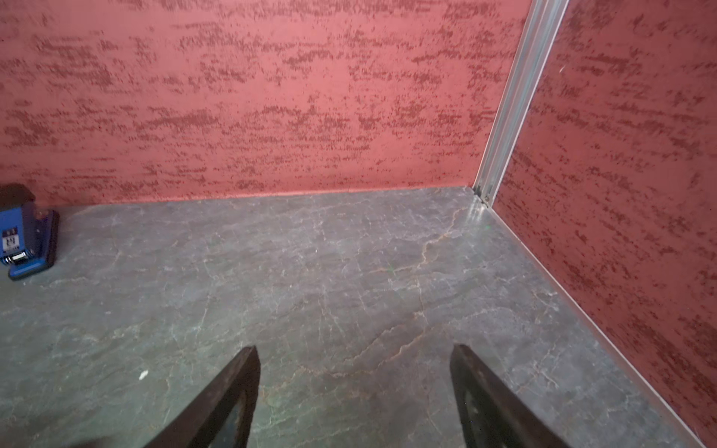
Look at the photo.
Can you tell me whether pixel (266, 136) or pixel (596, 145) is closer to the camera? pixel (596, 145)
What distance separates pixel (474, 319) from pixel (97, 356)? In m, please. Number only. 0.383
Is the separation between pixel (290, 270) and the camera under 0.22 m? No
Depth check: is pixel (239, 254) in front of pixel (97, 356) from the camera's point of view? No
From the camera, how far is pixel (474, 319)? In m, please. Number only. 0.277
what is distance of pixel (562, 171) to the camera
In m, please. Number only. 0.365
